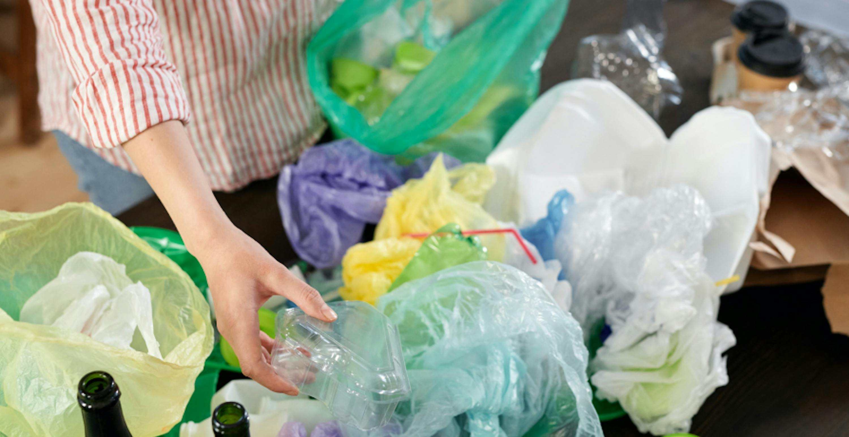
Q1. Depth of the clear plastic clamshell container at (x=345, y=361) from the viewer? Measure in inches.
A1. I'd say 33.7 inches.

Q2. i need the depth for the red drinking straw at (x=486, y=232)
Measure in inches.
A2. Roughly 42.8 inches from the viewpoint.

Q3. How far from the camera would you say the yellow plastic bag at (x=424, y=220) is? Measure in inches.
A3. I'd estimate 44.2 inches.

Q4. closest to cam between the spot at (x=451, y=104) and the spot at (x=109, y=294)?
A4. The spot at (x=109, y=294) is closer to the camera.

Q5. Could you work out the distance between the yellow plastic bag at (x=424, y=220) and the clear plastic clamshell container at (x=345, y=361)? Measure in inches.
A5. About 11.7 inches apart.

Q6. How far apart are the spot at (x=451, y=104) and the red drinking straw at (x=486, y=232) in real space, point to point? Measure in inches.
A6. Estimated: 8.1 inches.

Q7. please estimate depth for the purple plastic bag at (x=338, y=197)
Measure in inches.
A7. Roughly 46.1 inches from the viewpoint.

